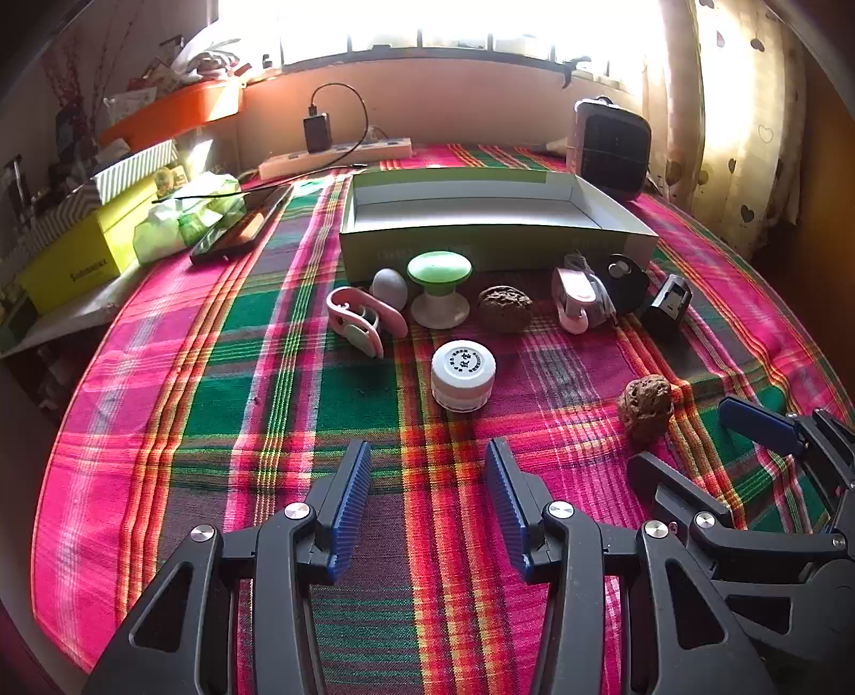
Operator: Is the breadth of the white bottle cap smaller than 0.6 inches? Yes or no?
Robot: No
Operator: What's the camera depth reading for the white bottle cap? Answer in a sentence.
Robot: It's about 5.3 inches away.
Operator: I'd like the distance from the camera to the power strip. Tell me briefly.
Robot: 17.2 inches, roughly.
